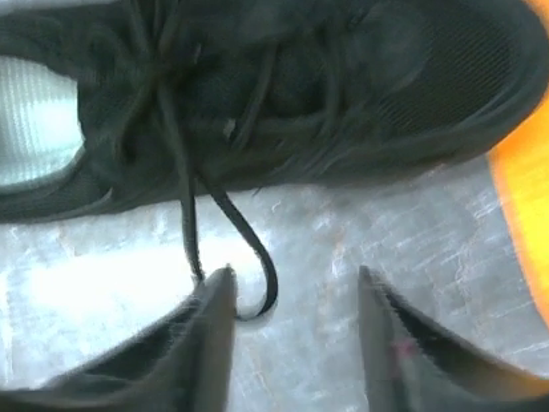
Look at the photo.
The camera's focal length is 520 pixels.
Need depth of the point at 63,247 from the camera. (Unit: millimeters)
278 millimeters
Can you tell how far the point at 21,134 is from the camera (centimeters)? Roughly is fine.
22 centimeters
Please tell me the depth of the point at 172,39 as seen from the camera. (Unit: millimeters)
164 millimeters
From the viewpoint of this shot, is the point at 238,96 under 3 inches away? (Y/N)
N
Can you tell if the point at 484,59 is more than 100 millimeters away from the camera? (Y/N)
Y
